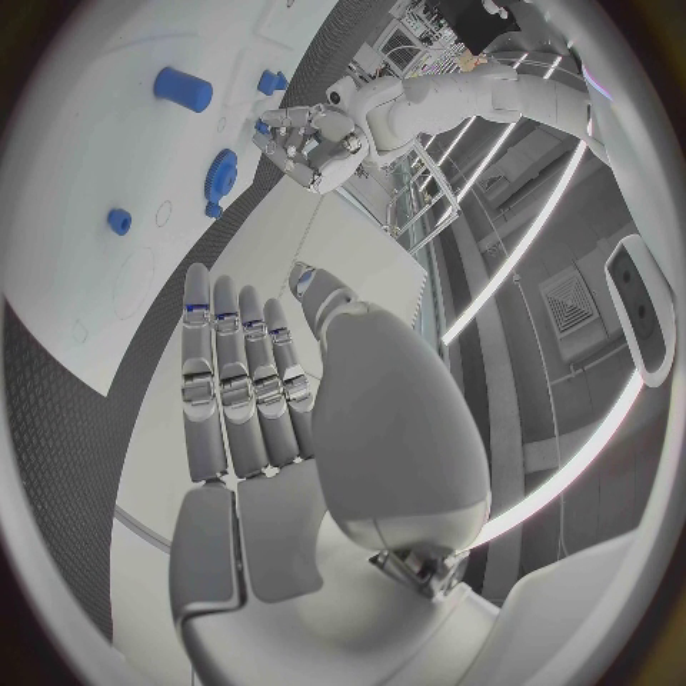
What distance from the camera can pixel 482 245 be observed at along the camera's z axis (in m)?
2.108

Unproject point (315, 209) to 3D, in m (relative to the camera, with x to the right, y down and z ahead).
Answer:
(-0.138, -0.715, 1.175)

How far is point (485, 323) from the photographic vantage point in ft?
6.805

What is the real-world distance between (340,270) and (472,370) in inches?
77.62

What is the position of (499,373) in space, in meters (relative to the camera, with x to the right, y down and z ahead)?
(1.933, 0.296, 1.783)

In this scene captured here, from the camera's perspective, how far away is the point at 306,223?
1159 mm

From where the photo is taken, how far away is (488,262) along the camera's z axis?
210.4 cm

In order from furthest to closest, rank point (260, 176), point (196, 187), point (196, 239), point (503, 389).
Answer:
point (503, 389), point (260, 176), point (196, 239), point (196, 187)

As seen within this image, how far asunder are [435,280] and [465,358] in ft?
3.214

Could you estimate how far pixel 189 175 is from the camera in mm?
137

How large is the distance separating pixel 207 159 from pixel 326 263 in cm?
112.9

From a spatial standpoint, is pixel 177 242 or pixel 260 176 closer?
pixel 177 242

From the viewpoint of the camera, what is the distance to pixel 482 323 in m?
2.118

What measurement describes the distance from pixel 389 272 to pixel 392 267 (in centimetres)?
4.0

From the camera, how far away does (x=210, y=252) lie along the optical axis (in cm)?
32.5

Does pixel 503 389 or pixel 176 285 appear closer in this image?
pixel 176 285

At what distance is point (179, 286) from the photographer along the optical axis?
247mm

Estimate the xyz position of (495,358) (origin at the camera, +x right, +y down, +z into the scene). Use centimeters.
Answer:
(194.2, 15.2, 187.4)

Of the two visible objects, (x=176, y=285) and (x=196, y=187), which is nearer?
(x=196, y=187)

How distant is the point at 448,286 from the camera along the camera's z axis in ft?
8.327

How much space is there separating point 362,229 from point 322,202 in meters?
0.325

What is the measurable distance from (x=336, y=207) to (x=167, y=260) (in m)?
1.254

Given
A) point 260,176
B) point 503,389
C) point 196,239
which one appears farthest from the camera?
point 503,389
